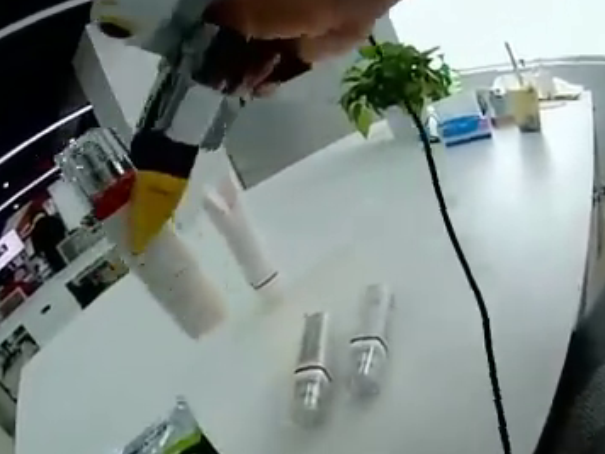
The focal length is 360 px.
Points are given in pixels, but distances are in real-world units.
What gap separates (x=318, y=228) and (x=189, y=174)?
1.525 feet

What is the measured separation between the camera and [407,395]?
0.237 m

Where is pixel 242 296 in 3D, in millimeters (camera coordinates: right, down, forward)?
(-89, 100, 516)

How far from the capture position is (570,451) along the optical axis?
135mm

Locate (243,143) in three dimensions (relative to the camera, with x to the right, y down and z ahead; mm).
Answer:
(-600, -876, 3623)

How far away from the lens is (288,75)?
25.0 cm

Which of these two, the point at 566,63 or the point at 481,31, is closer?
the point at 566,63

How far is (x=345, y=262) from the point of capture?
0.480 metres

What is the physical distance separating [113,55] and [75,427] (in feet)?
9.309

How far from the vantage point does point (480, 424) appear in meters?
0.186

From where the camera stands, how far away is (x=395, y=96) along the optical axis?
3.461 feet

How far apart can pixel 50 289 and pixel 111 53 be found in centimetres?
183.7

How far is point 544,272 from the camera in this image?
0.971ft

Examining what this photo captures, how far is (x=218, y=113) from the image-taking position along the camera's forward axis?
0.188 m

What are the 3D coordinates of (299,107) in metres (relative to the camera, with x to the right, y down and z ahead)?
(-0.032, -1.054, 3.041)

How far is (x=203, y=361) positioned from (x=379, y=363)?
228 mm

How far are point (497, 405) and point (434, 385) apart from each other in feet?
0.175

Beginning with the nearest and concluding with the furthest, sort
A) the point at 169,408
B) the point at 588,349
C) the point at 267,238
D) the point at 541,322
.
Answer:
the point at 588,349 < the point at 541,322 < the point at 169,408 < the point at 267,238

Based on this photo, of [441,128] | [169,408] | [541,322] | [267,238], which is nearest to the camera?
[541,322]

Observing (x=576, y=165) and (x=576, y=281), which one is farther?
(x=576, y=165)

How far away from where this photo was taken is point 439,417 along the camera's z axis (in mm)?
206

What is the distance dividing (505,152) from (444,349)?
1.950ft

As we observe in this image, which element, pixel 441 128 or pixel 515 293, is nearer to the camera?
pixel 515 293
